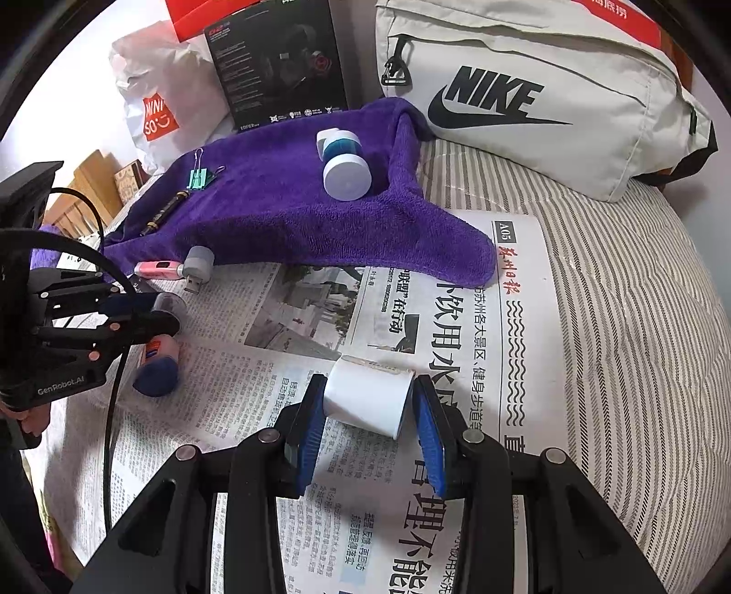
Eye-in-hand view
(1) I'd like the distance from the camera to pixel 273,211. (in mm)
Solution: It's about 157 mm away.
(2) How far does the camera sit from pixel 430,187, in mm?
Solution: Close to 216 mm.
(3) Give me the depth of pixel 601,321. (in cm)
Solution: I'd say 12.8 cm.
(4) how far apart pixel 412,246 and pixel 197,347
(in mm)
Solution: I get 148 mm.
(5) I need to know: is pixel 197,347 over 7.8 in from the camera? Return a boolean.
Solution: false
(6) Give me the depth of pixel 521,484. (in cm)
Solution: 6.2 cm.
